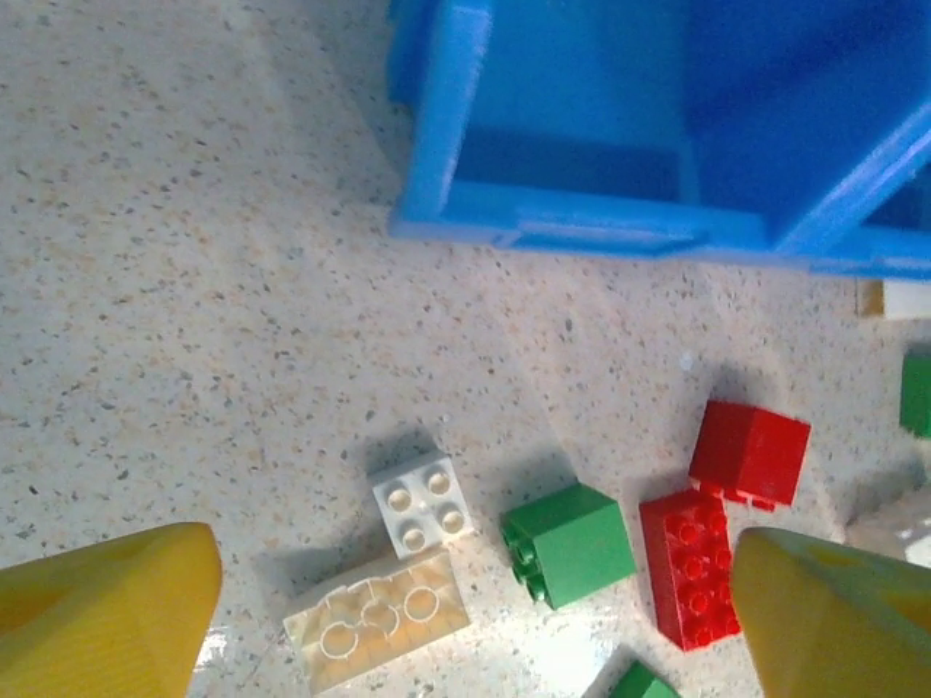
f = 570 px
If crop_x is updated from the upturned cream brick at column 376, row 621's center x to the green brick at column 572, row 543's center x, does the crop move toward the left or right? right
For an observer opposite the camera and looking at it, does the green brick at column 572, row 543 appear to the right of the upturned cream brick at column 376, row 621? no
